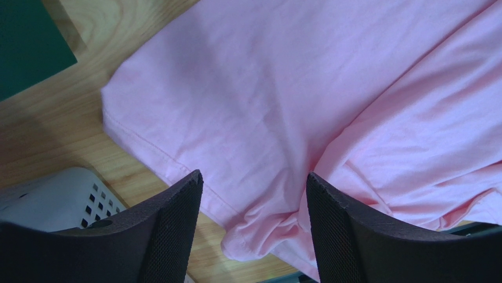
**Report fingertip-to-green folder at pixel 37,55 range. (Unit: mm)**
135

**Give the lateral move that would center the gripper on the pink cloth at pixel 274,89. (Unit: mm) Count right as positive.**
+16

**How far forward along the gripper's axis does the pink cloth at pixel 274,89 sit relative to the gripper's fingertips? (Unit: mm)**
84

